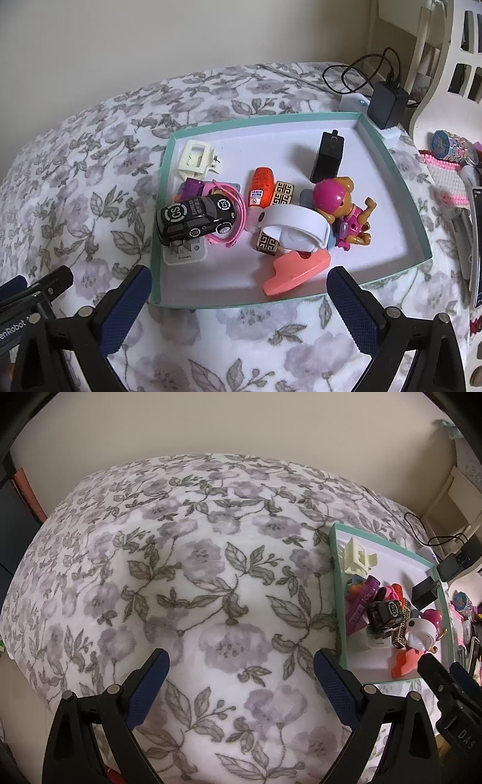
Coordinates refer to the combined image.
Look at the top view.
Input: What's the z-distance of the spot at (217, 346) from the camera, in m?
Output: 0.167 meters.
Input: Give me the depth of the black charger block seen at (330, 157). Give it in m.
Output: 0.207 meters.
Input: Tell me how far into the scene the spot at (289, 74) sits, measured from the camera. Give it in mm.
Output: 400 millimeters.
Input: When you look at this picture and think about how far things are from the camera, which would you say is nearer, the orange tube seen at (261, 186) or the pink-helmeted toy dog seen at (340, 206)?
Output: The pink-helmeted toy dog.
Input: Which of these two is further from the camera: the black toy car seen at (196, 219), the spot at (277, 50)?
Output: The spot at (277, 50).
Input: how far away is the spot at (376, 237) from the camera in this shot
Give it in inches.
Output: 8.0 inches.
